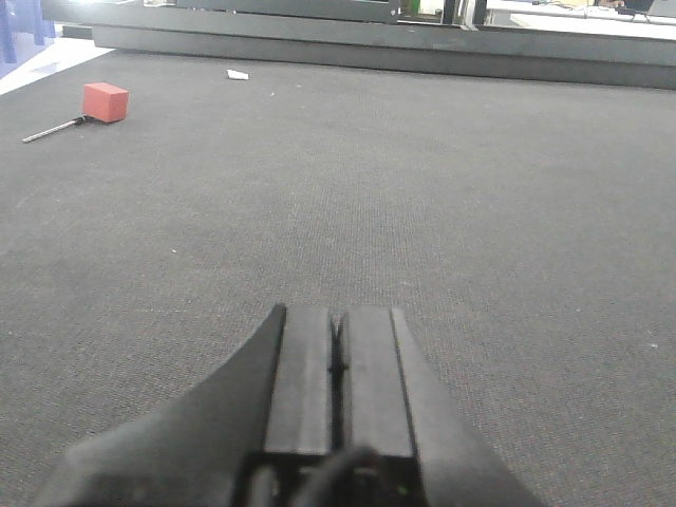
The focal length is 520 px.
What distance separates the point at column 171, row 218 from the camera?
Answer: 41.5 cm
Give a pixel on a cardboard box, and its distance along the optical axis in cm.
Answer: no cardboard box in view
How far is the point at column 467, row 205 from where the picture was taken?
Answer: 47.5 cm
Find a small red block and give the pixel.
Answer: column 106, row 100
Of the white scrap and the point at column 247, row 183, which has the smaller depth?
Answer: the point at column 247, row 183
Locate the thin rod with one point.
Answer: column 48, row 132
